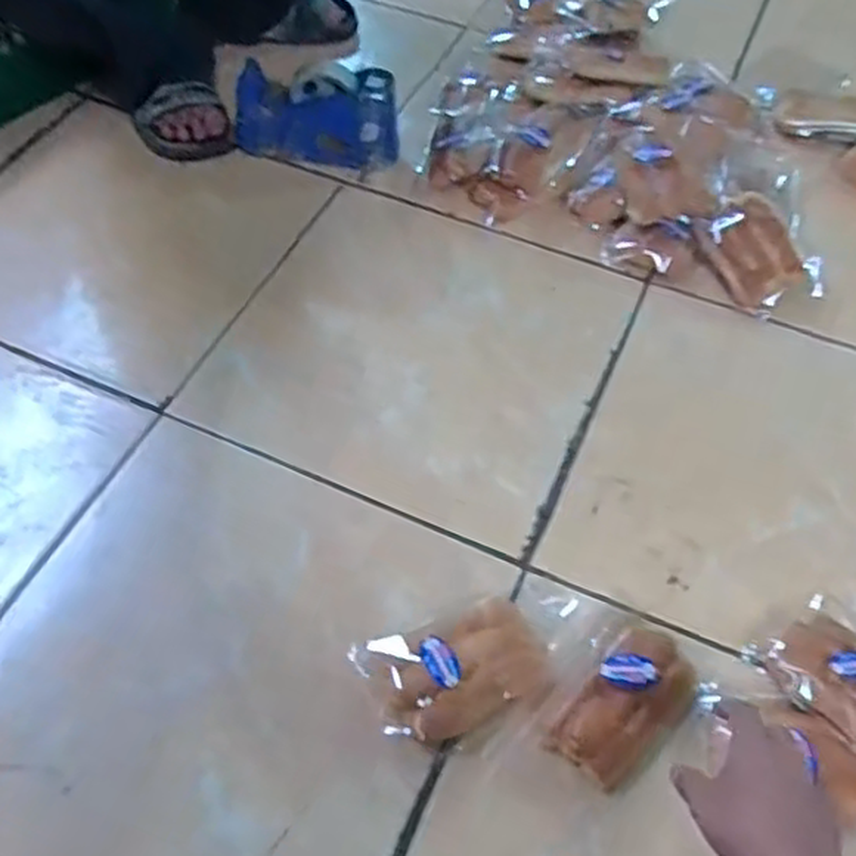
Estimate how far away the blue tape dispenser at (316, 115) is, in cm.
107.3
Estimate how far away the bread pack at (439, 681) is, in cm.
69.9
